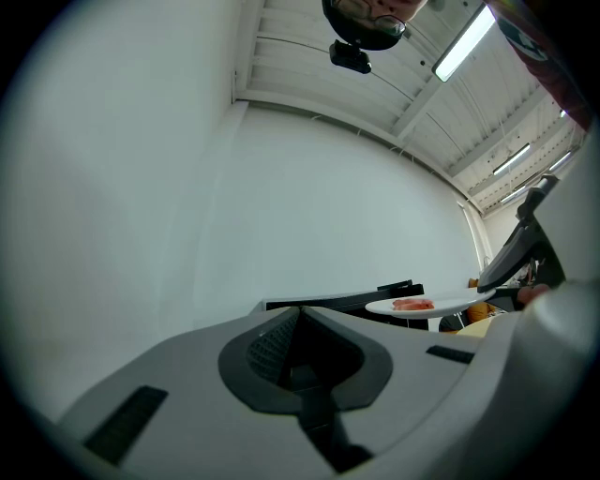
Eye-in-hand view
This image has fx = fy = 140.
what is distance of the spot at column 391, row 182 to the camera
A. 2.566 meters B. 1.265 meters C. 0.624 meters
B
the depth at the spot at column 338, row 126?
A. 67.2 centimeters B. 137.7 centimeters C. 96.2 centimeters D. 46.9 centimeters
B
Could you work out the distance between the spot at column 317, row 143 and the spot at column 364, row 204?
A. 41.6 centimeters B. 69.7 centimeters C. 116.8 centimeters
B
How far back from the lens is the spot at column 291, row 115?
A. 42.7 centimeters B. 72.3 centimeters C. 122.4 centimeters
C
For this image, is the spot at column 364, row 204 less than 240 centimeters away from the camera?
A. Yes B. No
A
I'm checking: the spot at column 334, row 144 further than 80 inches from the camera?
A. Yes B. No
B
